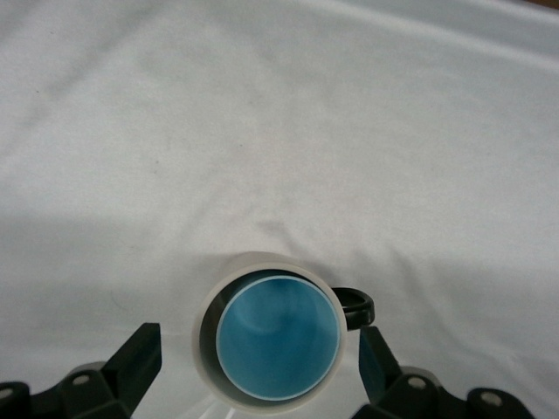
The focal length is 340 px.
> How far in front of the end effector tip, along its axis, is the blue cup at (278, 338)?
9.5 cm
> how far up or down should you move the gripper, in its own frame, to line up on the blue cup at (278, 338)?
down by 4.3 cm
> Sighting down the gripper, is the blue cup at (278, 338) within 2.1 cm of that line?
no
